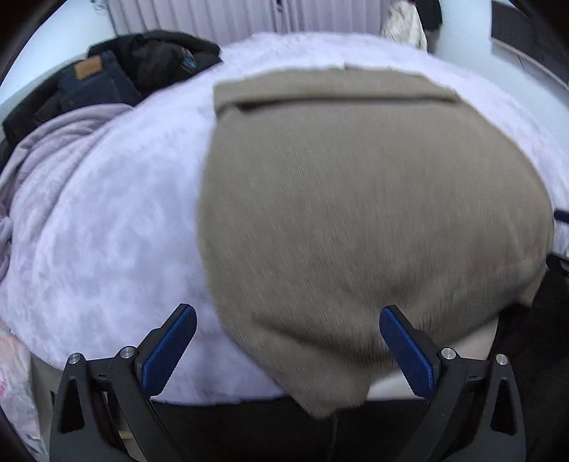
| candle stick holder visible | No |
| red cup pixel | Red cup not found |
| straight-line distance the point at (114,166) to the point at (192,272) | 23 cm |
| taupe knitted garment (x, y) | (356,213) |
